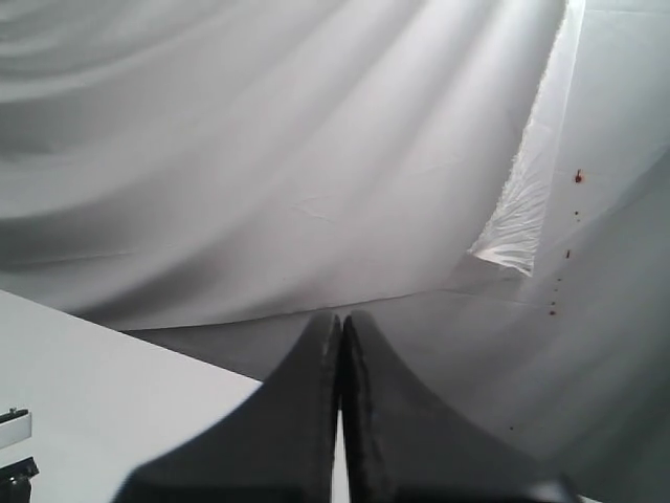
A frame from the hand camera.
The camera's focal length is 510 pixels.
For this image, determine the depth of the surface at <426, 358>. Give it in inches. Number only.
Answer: 41.0
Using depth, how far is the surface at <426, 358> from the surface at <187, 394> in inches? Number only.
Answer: 18.9
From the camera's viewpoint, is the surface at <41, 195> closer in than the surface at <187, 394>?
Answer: no
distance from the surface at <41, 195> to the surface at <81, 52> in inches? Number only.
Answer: 13.9
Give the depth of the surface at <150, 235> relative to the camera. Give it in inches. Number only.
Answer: 45.7
